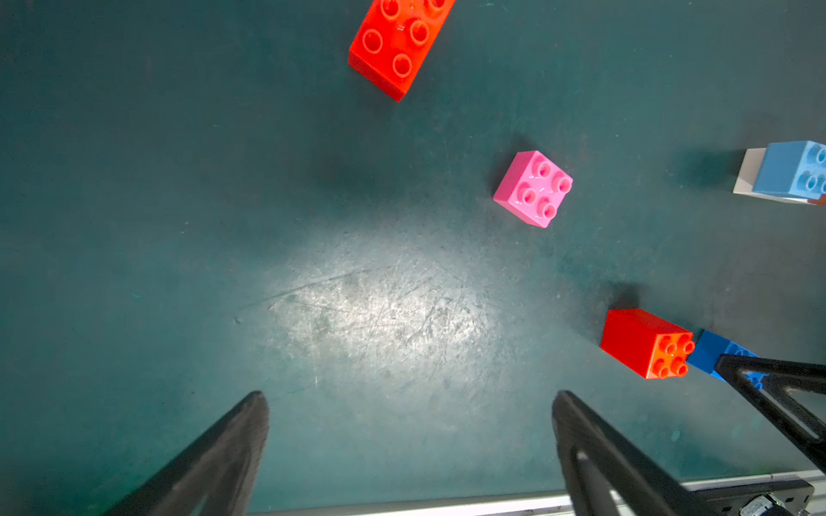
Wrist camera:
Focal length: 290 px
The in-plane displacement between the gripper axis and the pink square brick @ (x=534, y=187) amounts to 71 mm to the right and 44 mm up.
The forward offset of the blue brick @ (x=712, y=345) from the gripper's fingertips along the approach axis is 120 mm.
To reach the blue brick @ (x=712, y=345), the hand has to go right.
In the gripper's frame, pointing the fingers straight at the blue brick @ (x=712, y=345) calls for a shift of 254 mm to the right and 87 mm down.
